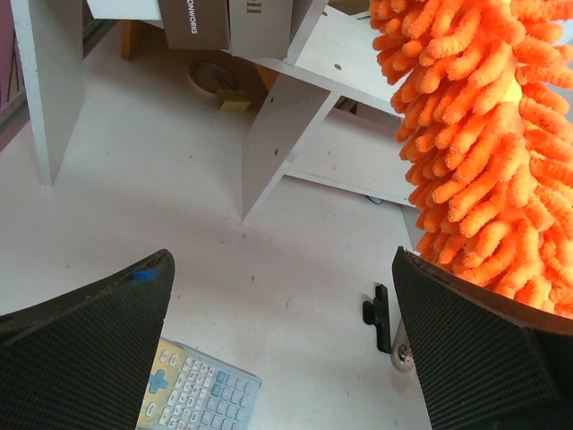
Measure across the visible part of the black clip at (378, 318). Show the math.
Physical size ≈ 3.9 cm
Opposite edges: (363, 320), (389, 318)
Size in pixels = √((389 − 363)² + (320 − 318)²) = 26 px
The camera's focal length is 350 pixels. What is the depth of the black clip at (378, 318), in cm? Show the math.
Depth = focal length × physical size ÷ size in pixels = 350 × 3.9 ÷ 26 = 52.5 cm
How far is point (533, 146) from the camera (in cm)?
12.5
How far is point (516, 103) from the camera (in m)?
0.12
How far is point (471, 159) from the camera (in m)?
0.13
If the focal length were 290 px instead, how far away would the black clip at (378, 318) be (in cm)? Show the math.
Depth = focal length × physical size ÷ size in pixels = 290 × 3.9 ÷ 26 = 43.5 cm
